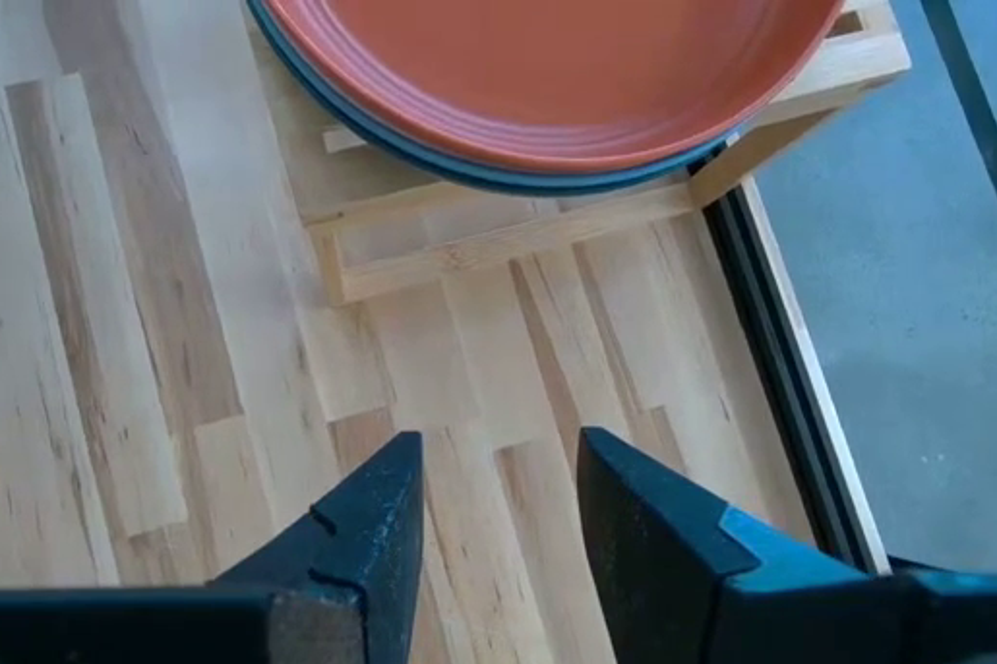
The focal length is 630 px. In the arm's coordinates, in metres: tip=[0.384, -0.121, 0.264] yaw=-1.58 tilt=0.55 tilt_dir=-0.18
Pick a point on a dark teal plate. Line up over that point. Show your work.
Dark teal plate: at (395, 140)
Where the gripper would land: (415, 462)
Error right in the picture ~ -0.019 m
Error up in the picture ~ 0.091 m
Picture right, in the arm's axes = (cos(yaw), sin(yaw)) = (cos(-1.58), sin(-1.58)) = (-0.009, -1.000)
Picture up, in the arm's axes = (-sin(yaw), cos(yaw)) = (1.000, -0.009)
Move = error right * picture right + error up * picture up = -0.019 * (-0.009, -1.000) + 0.091 * (1.000, -0.009) = (0.091, 0.018) m
Goal = tip + move = (0.384, -0.121) + (0.091, 0.018) = (0.475, -0.103) m
Length of the move = sqrt(0.091**2 + 0.018**2) = 0.093 m
Already lined up (within 0.02 m)? 0.093 >= 0.02, so no
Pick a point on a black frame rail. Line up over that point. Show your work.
Black frame rail: at (790, 368)
Where the gripper would land: (415, 462)
Error right in the picture ~ 0.238 m
Error up in the picture ~ 0.059 m
Picture right, in the arm's axes = (cos(yaw), sin(yaw)) = (cos(-1.58), sin(-1.58)) = (-0.009, -1.000)
Picture up, in the arm's axes = (-sin(yaw), cos(yaw)) = (1.000, -0.009)
Move = error right * picture right + error up * picture up = 0.238 * (-0.009, -1.000) + 0.059 * (1.000, -0.009) = (0.057, -0.239) m
Goal = tip + move = (0.384, -0.121) + (0.057, -0.239) = (0.441, -0.360) m
Length of the move = sqrt(0.057**2 + (-0.239)**2) = 0.246 m
Already lined up (within 0.02 m)? 0.246 >= 0.02, so no
